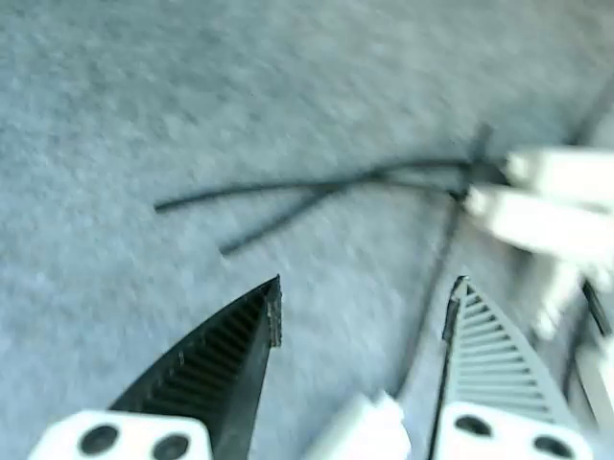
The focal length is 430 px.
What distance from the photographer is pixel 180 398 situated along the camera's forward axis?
3.47 inches

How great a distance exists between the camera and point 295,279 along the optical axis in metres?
0.189

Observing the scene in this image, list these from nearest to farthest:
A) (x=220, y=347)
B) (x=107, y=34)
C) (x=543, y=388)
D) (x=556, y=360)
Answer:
(x=543, y=388) < (x=220, y=347) < (x=107, y=34) < (x=556, y=360)

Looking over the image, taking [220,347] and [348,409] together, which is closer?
[220,347]

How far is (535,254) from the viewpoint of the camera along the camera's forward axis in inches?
7.88

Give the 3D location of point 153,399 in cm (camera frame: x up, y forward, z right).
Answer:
(-3.3, 8.6, -3.1)

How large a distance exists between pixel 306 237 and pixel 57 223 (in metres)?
0.102

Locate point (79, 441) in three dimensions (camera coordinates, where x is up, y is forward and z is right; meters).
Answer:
(-0.035, 0.072, -0.038)

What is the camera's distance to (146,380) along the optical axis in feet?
0.298

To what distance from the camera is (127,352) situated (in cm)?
18.6

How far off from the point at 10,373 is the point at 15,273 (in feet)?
0.136

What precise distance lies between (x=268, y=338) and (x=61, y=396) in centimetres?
11.5

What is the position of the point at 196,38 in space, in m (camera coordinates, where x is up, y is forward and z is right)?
(0.078, 0.175, -0.045)

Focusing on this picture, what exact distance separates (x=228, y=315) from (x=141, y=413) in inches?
1.53

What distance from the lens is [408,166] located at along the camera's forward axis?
0.625ft

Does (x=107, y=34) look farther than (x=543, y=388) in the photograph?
Yes

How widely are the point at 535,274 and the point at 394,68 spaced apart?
0.372ft

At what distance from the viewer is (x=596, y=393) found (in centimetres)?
20.7

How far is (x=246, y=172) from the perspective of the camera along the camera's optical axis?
183 millimetres

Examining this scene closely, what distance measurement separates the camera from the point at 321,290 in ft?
0.626

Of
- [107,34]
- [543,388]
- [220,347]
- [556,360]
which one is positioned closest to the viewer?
[543,388]

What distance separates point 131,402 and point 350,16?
0.539 ft
